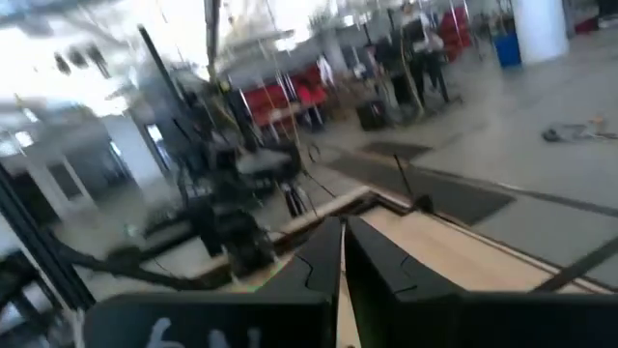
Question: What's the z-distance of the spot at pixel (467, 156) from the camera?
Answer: It's roughly 298.1 cm from the lens.

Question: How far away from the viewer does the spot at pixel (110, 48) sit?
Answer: Maybe 381.0 cm.

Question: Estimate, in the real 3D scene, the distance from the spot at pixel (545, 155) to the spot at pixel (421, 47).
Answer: approx 293.5 cm

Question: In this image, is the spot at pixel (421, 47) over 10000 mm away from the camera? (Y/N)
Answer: N.

